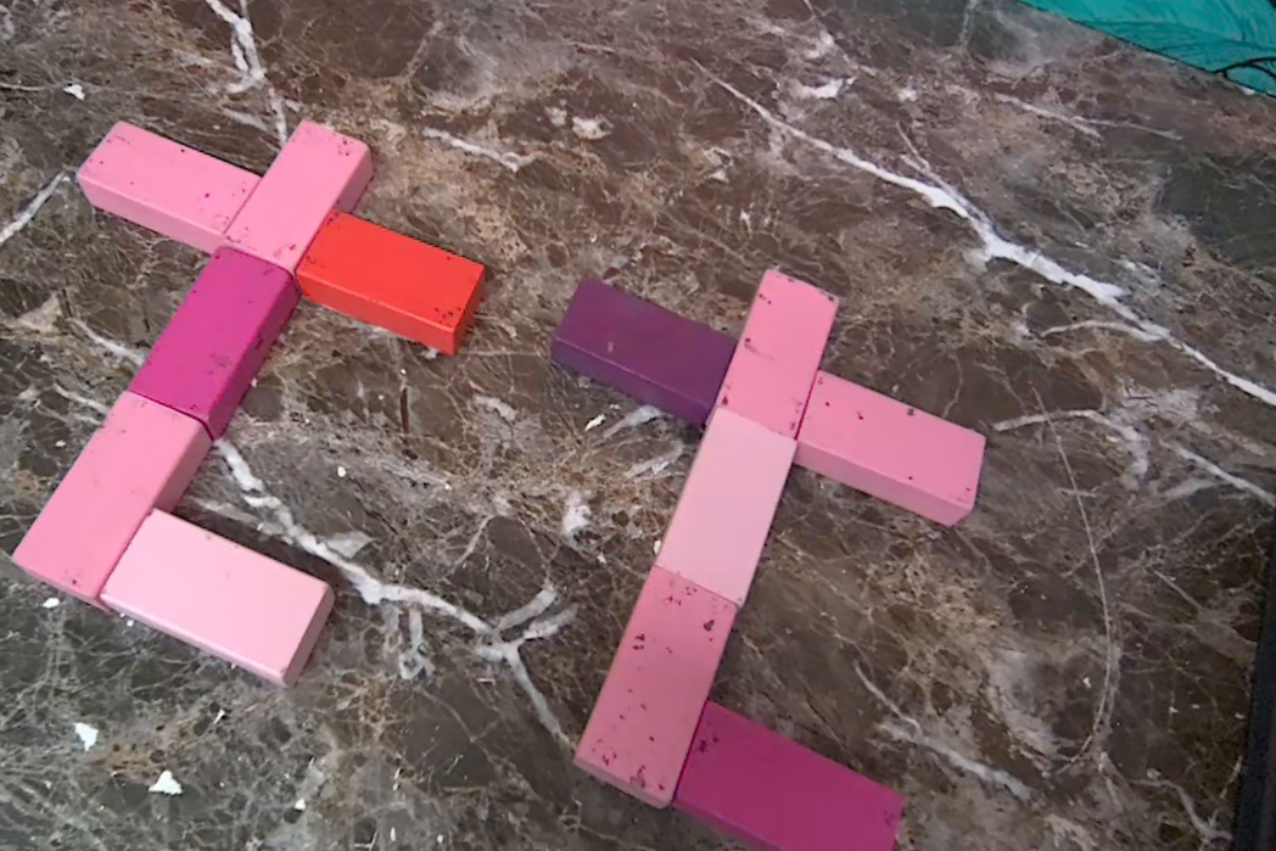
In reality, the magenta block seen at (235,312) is 1.3 inches wide.
